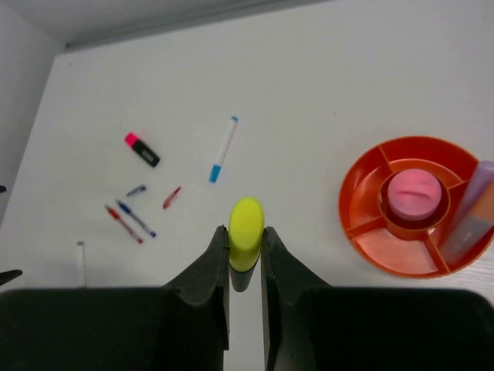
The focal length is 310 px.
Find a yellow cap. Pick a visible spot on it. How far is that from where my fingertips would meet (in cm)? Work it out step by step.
Where the fingertips would meet: at (246, 233), depth ≈ 14.9 cm
Yellow cap: at (245, 227), depth ≈ 12.7 cm
Forward = object depth - fingertip depth = 12.7 - 14.9 = -2.2 cm
Right of the fingertips ≈ 0.0 cm
Down from the fingertips ≈ -0.6 cm
Straight-line distance = sqrt(forward^2 + right^2 + down^2) = sqrt((-2.2)^2 + 0.0^2 + (-0.6)^2) = 2.3 cm
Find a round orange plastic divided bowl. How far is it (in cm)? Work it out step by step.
Position in the image: (404, 247)
Edge pixels: (396, 138), (429, 276)
Size in pixels = sqrt((429 - 396)^2 + (276 - 138)^2) = 142 px
Physical size ≈ 15.2 cm
Depth = focal length * physical size / size in pixels = 310 * 15.2 / 142 = 33.2 cm
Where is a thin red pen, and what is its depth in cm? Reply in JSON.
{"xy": [172, 196], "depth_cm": 56.1}
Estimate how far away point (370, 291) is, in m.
0.03
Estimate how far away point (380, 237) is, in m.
0.37
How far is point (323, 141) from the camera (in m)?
0.47
